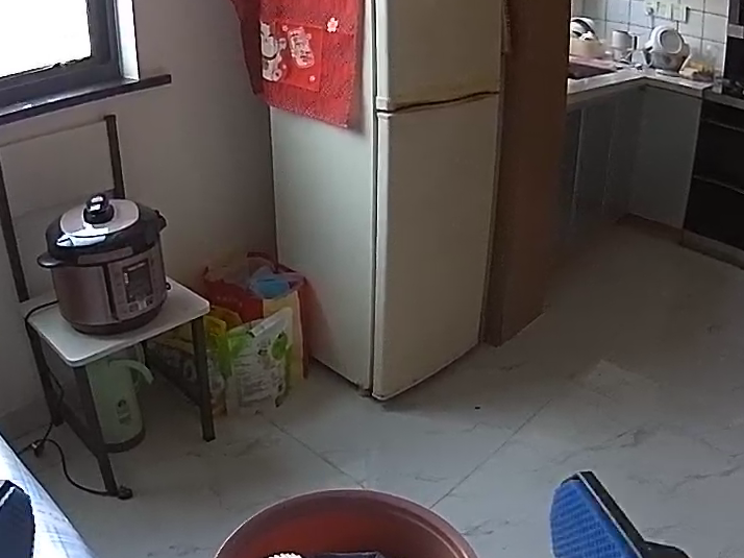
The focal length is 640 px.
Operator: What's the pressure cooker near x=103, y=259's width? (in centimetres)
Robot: Approx. 28.2 centimetres
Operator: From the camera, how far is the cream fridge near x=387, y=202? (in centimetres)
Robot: Approx. 155.8 centimetres
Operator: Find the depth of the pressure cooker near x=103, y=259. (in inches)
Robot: Approx. 53.3 inches
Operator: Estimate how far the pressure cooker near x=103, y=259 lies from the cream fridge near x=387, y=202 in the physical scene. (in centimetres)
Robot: Approx. 69.2 centimetres
